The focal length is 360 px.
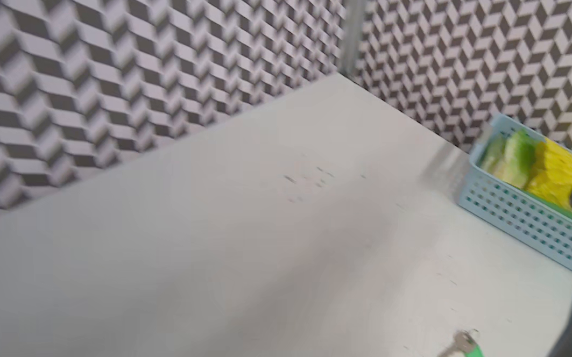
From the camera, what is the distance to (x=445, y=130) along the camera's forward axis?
2.295 ft

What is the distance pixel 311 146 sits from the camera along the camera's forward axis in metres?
0.618

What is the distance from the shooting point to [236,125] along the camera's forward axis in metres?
0.638

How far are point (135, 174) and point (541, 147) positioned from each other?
602mm

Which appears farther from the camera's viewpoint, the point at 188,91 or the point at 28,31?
the point at 188,91

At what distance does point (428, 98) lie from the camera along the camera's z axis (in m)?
0.696

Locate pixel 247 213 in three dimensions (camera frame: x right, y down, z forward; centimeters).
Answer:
(-4.4, 4.5, 50.8)

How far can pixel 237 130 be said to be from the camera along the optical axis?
627mm

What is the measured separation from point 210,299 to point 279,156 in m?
0.241

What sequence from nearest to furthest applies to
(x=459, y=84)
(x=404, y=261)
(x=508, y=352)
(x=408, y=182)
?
(x=508, y=352)
(x=404, y=261)
(x=408, y=182)
(x=459, y=84)

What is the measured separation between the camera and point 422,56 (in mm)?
667

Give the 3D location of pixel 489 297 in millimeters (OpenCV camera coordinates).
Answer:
(267, 149, 425)

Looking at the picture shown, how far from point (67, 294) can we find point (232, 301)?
0.151 m

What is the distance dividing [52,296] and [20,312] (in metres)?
0.023

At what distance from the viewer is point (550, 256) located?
461 millimetres

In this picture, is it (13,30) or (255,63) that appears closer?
(13,30)

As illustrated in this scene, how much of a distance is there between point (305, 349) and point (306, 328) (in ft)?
0.069

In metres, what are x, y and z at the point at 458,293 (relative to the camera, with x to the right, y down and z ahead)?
(0.223, 0.142, 0.428)

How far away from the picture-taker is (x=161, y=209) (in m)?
0.507

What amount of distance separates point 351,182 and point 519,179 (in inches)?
10.71

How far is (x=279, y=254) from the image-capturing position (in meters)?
0.464

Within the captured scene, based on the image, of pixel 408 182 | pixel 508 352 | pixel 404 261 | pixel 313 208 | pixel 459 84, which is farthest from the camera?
pixel 459 84

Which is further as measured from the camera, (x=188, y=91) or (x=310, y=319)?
(x=188, y=91)
